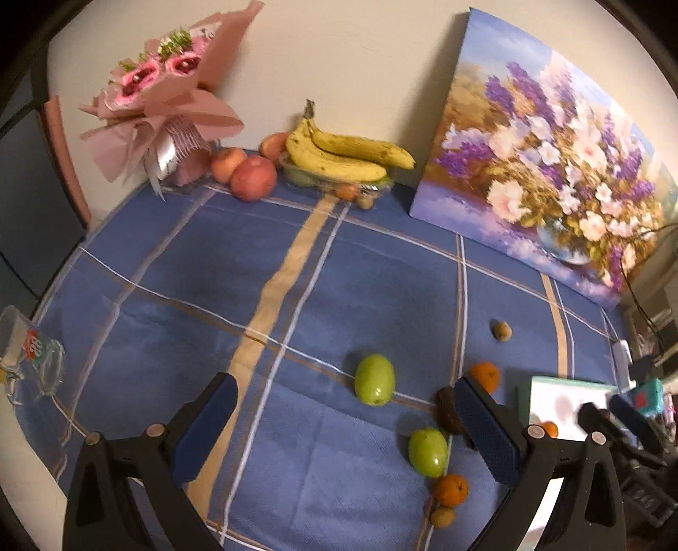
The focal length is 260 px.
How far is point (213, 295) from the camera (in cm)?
28.0
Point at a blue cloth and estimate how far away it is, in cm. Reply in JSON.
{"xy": [149, 308], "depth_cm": 25.5}
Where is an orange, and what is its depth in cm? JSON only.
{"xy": [450, 490], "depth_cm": 17.9}
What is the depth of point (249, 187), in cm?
35.2
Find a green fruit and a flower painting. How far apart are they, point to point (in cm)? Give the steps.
Green fruit: at (375, 375), depth ≈ 23.0 cm
Flower painting: at (540, 169), depth ≈ 28.5 cm
Gap in the image plane ≈ 39.5 cm
Depth gap = 28.5 − 23.0 = 5.5 cm
Distance = √(gap in the image plane² + depth gap²) = √(39.5² + 5.5²) = 39.9 cm
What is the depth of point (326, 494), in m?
0.189
